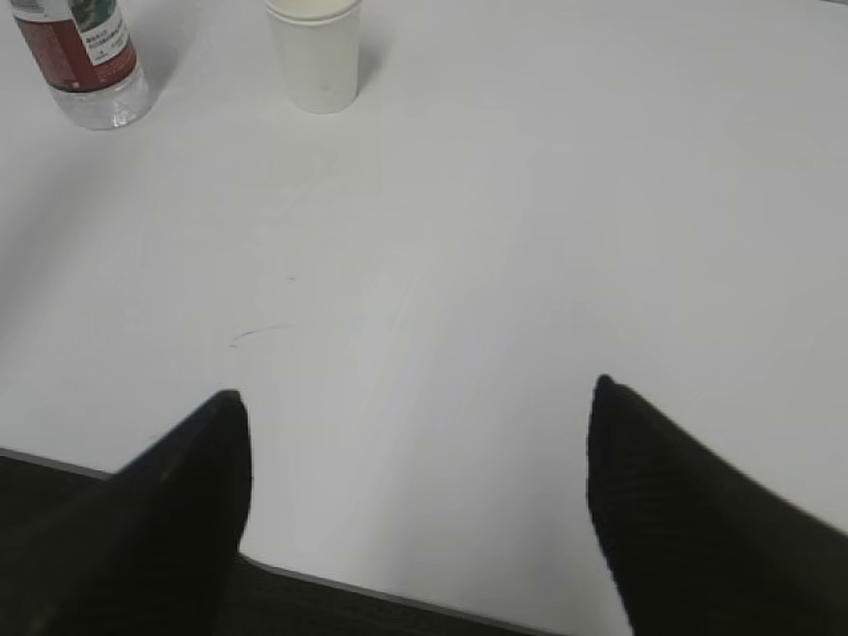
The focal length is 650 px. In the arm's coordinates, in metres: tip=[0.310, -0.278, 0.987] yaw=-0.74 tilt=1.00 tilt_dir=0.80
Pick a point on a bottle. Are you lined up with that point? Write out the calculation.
Bottle: pixel (77, 39)
Going straight down, the gripper lands at: (393, 607)
Gap right in the image: about -0.212 m
Gap up in the image: about 0.335 m
Image right, in the arm's axes = (cos(yaw), sin(yaw)) = (cos(-0.74), sin(-0.74)) = (0.738, -0.674)
Image up, in the arm's axes = (-sin(yaw), cos(yaw)) = (0.674, 0.738)
Move = gap right * image right + gap up * image up = -0.212 * (0.738, -0.674) + 0.335 * (0.674, 0.738) = (0.069, 0.390) m
Goal = tip + move = (0.310, -0.278) + (0.069, 0.390) = (0.379, 0.112) m
Length of the move = sqrt(0.069^2 + 0.390^2) = 0.396 m
Lined up (within 0.02 m)? 0.396 >= 0.02, so no
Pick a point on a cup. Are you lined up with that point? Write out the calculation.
Cup: pixel (316, 32)
Going straight down, the gripper lands at: (393, 607)
Gap right in the image: about -0.057 m
Gap up in the image: about 0.347 m
Image right, in the arm's axes = (cos(yaw), sin(yaw)) = (cos(-0.74), sin(-0.74)) = (0.738, -0.674)
Image up, in the arm's axes = (-sin(yaw), cos(yaw)) = (0.674, 0.738)
Move = gap right * image right + gap up * image up = -0.057 * (0.738, -0.674) + 0.347 * (0.674, 0.738) = (0.192, 0.295) m
Goal = tip + move = (0.310, -0.278) + (0.192, 0.295) = (0.502, 0.017) m
Length of the move = sqrt(0.192^2 + 0.295^2) = 0.352 m
Lined up (within 0.02 m)? 0.352 >= 0.02, so no
